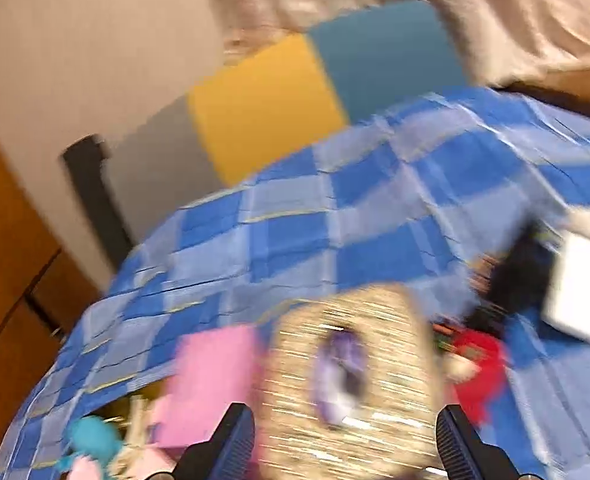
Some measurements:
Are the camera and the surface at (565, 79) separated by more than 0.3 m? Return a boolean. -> true
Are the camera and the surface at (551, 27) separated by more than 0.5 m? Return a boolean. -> true
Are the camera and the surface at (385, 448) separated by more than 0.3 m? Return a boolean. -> false
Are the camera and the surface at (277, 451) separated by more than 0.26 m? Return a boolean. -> false
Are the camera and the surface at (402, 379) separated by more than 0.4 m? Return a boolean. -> false
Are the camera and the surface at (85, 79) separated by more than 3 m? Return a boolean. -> false
